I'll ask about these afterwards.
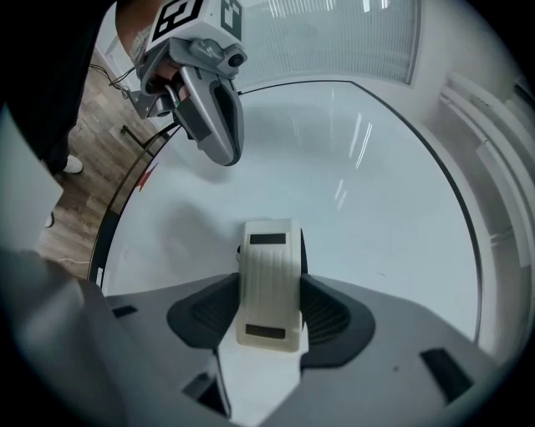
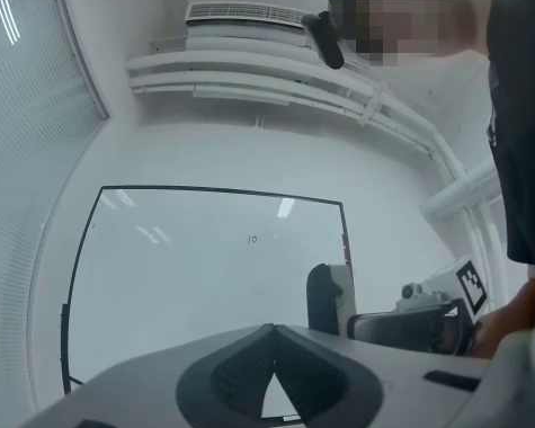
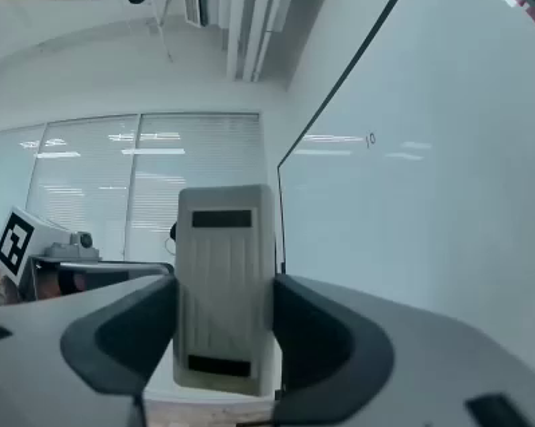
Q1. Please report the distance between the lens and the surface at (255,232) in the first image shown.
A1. 104 mm

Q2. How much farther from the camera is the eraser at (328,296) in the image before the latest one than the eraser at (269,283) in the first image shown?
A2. 41 mm

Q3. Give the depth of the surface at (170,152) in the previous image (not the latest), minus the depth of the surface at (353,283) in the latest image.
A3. 670 mm

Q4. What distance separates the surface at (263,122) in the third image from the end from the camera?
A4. 293 mm

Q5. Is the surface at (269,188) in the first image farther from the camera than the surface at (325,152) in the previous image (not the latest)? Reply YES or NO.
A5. NO

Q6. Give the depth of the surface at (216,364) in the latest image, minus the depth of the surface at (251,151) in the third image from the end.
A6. -153 mm

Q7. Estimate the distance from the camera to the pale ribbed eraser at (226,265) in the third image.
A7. 97 mm

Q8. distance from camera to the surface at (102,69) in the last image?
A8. 1357 mm

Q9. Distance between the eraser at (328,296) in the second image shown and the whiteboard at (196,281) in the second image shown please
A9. 558 mm

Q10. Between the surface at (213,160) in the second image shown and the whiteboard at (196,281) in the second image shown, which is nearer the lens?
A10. the whiteboard at (196,281) in the second image shown

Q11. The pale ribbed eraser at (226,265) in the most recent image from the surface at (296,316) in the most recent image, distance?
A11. 39 mm

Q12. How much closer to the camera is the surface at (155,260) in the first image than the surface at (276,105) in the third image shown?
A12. 1565 mm

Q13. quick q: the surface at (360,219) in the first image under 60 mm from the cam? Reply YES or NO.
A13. NO

